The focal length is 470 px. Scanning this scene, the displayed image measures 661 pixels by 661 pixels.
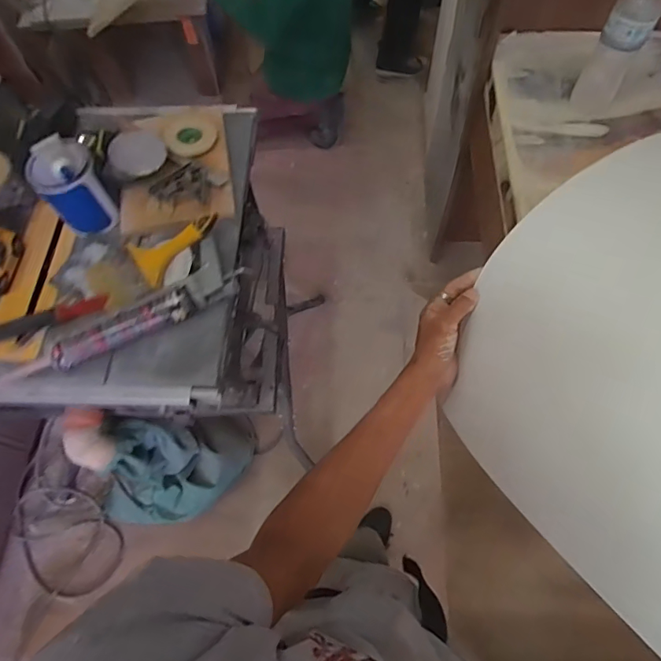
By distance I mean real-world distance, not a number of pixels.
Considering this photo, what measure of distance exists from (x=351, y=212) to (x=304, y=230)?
259 millimetres

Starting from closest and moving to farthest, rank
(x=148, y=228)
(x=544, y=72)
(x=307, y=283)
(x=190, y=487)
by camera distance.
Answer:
1. (x=148, y=228)
2. (x=544, y=72)
3. (x=190, y=487)
4. (x=307, y=283)

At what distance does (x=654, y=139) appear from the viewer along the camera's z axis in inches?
24.88

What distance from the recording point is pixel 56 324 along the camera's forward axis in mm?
728

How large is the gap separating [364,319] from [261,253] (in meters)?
0.695

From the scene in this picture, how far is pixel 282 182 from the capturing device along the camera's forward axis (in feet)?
6.512

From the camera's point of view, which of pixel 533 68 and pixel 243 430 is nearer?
pixel 533 68

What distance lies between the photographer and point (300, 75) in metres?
1.804

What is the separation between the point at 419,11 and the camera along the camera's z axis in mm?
1985

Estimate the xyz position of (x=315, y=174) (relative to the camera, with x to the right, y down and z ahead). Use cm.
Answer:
(-6.2, -66.2, 200.3)

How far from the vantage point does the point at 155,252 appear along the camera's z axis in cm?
74.5

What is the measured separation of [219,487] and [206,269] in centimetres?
84.8

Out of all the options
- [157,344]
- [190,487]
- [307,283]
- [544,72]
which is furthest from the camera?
[307,283]

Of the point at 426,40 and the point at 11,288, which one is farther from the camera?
the point at 426,40

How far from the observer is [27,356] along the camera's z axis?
2.388ft

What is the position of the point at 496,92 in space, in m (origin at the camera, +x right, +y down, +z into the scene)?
(0.360, -0.517, 1.026)

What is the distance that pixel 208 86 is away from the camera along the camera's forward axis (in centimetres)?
213.4

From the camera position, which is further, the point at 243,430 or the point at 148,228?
the point at 243,430

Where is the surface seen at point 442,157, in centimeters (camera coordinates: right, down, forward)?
(39.9, -61.5, 168.3)

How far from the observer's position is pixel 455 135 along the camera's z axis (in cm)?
132.5

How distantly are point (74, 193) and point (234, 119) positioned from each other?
13.18 inches

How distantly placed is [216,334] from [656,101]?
1013mm

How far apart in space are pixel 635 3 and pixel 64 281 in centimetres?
104.5
